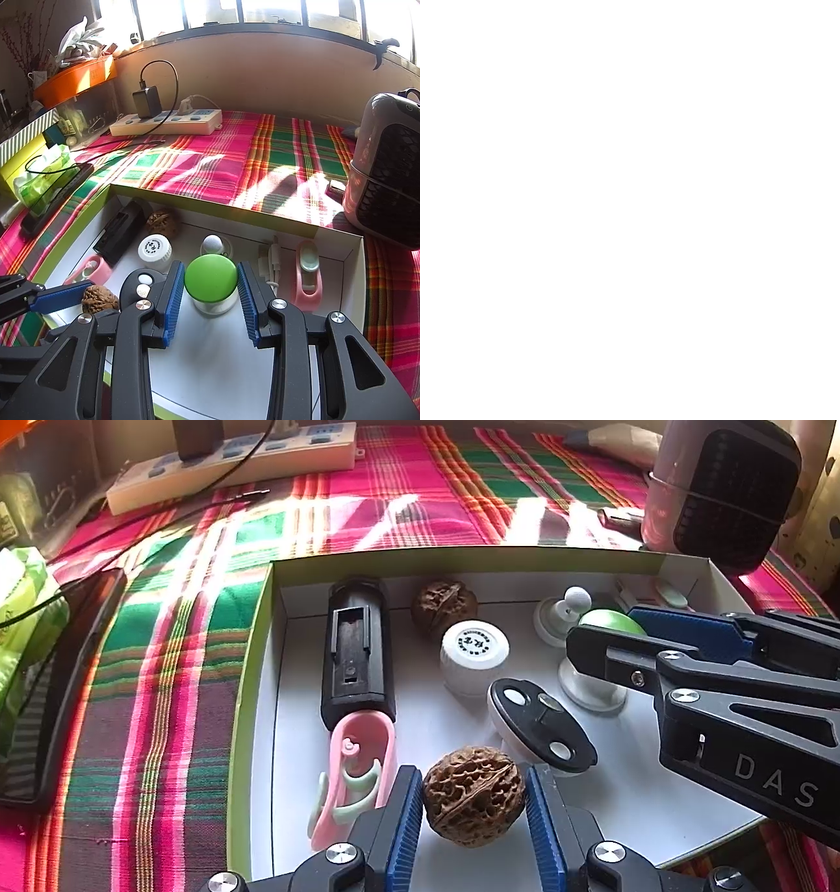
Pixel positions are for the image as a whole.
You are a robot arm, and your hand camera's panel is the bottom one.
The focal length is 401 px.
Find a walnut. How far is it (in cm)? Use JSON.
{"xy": [474, 796], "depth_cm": 10.5}
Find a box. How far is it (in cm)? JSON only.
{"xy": [258, 648], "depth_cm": 13.1}
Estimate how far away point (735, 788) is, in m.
0.067
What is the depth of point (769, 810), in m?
0.060
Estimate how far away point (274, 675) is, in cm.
14.9
